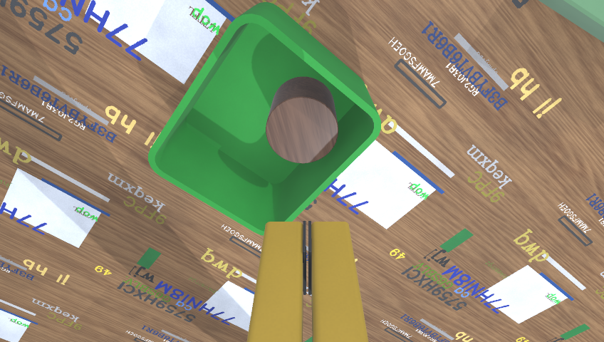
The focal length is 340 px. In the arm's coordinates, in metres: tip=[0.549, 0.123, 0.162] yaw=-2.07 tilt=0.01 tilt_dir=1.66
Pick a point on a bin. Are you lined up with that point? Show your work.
Bin: pixel (236, 115)
Spot straight below the gripper: (308, 149)
Offset right in the image ≈ -0.047 m
Offset up in the image ≈ 0.005 m
Image right, in the arm's axes = (cos(yaw), sin(yaw)) = (cos(-2.07), sin(-2.07)) = (-0.479, -0.878)
Image up, in the arm's axes = (-sin(yaw), cos(yaw)) = (0.878, -0.479)
Move = offset right × image right + offset up × image up = -0.047 × (-0.479, -0.878) + 0.005 × (0.878, -0.479) = (0.027, 0.039) m
New position = tip + move = (0.549, 0.123) + (0.027, 0.039) = (0.576, 0.162) m
Distance to move = √(0.027² + 0.039²) = 0.047 m
Lined up (within 0.02 m)? 0.047 ≥ 0.02, so no
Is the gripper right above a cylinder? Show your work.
Cylinder: pixel (302, 120)
Spot straight below the gripper: (308, 149)
Offset right in the image ≈ -0.003 m
Offset up in the image ≈ 0.018 m
Image right, in the arm's axes = (cos(yaw), sin(yaw)) = (cos(-2.07), sin(-2.07)) = (-0.479, -0.878)
Image up, in the arm's axes = (-sin(yaw), cos(yaw)) = (0.878, -0.479)
Move = offset right × image right + offset up × image up = -0.003 × (-0.479, -0.878) + 0.018 × (0.878, -0.479) = (0.017, -0.006) m
New position = tip + move = (0.549, 0.123) + (0.017, -0.006) = (0.566, 0.117) m
Distance to move = √(0.017² + (-0.006)²) = 0.018 m
Lined up (within 0.02 m)? 0.018 < 0.02, so yes
